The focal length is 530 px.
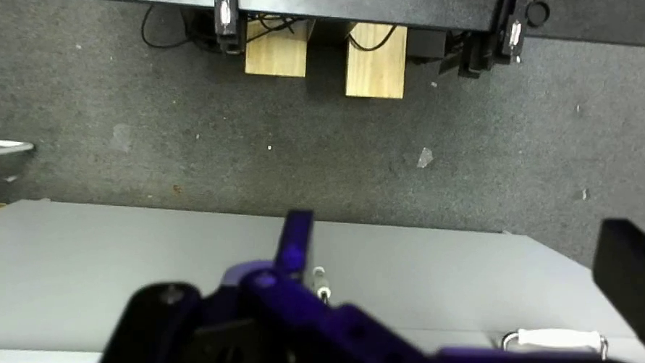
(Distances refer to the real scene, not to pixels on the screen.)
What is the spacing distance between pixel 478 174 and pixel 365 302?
519 millimetres

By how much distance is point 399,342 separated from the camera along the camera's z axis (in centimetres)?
8.9

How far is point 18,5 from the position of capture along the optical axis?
92.2 cm

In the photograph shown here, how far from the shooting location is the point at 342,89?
97.8 cm

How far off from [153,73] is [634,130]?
927 mm

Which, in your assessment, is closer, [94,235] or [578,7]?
[578,7]

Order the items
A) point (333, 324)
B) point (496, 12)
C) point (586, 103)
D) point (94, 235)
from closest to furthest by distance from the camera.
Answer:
point (333, 324) < point (496, 12) < point (94, 235) < point (586, 103)

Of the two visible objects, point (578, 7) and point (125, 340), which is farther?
point (578, 7)

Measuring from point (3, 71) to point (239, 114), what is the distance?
1.309ft

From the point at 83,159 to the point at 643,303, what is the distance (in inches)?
37.65

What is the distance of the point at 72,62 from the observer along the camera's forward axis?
934 millimetres

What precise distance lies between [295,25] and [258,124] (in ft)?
0.617

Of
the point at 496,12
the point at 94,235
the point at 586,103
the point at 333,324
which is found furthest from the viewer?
the point at 586,103

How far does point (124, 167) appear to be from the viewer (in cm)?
95.1

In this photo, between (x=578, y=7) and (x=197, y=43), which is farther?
(x=197, y=43)

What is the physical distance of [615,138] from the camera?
1036 millimetres

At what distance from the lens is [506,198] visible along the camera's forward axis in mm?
1027

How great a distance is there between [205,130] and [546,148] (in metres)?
0.652

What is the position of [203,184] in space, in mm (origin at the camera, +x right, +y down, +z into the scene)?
(-214, 5, 964)

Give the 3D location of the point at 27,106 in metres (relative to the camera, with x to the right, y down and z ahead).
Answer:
(-0.505, -0.129, 0.935)

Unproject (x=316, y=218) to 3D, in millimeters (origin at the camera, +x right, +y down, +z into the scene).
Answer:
(-10, 69, 992)

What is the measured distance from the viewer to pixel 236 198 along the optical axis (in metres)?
0.970

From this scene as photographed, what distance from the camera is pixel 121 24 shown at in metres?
0.934
